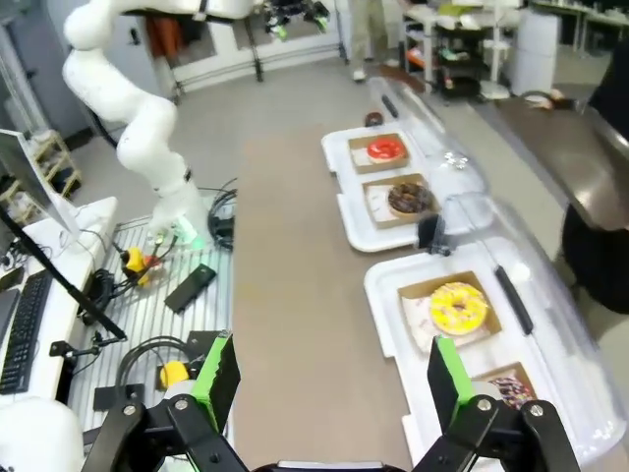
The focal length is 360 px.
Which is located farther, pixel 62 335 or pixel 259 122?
pixel 259 122

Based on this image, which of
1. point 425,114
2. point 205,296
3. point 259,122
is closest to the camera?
point 425,114

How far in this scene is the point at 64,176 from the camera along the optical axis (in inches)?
114.77

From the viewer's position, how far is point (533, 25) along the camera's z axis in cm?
214.3

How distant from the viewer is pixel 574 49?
3615mm

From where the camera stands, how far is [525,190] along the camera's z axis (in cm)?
193.8

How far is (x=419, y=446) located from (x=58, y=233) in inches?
51.58

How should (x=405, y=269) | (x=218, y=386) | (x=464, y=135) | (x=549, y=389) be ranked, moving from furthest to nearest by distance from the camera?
(x=464, y=135), (x=405, y=269), (x=549, y=389), (x=218, y=386)

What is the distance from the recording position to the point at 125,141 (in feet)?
2.393

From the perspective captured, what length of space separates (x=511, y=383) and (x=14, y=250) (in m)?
1.600

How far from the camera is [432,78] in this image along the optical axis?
2838 mm

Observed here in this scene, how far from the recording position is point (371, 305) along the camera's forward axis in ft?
1.912

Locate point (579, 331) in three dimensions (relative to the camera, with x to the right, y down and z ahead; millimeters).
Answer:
(431, 144, 457)

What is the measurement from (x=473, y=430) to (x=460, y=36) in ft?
10.090

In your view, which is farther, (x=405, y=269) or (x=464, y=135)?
(x=464, y=135)

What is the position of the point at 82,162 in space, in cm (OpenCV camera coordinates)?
(-260.4, -90.4, 333.5)

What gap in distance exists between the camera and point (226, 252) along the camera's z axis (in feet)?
3.161

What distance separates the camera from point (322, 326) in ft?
1.958

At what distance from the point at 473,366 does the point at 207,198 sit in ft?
2.977

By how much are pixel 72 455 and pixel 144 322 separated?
572 millimetres

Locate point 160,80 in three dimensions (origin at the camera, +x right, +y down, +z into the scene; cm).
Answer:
(-184.6, -195.6, 369.5)

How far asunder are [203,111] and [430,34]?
2.408 metres

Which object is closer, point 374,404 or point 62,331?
point 374,404
